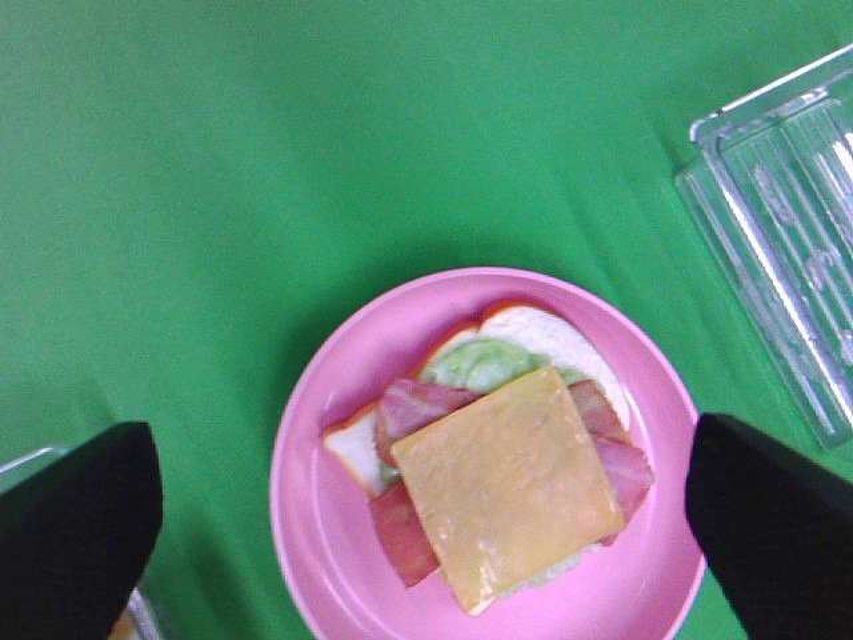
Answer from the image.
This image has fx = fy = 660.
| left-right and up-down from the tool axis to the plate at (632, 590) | 10 centimetres to the right; 18 centimetres down |
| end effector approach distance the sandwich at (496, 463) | 15 centimetres |
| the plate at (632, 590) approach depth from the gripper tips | 15 centimetres |
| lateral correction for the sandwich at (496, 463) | 4 centimetres to the right |
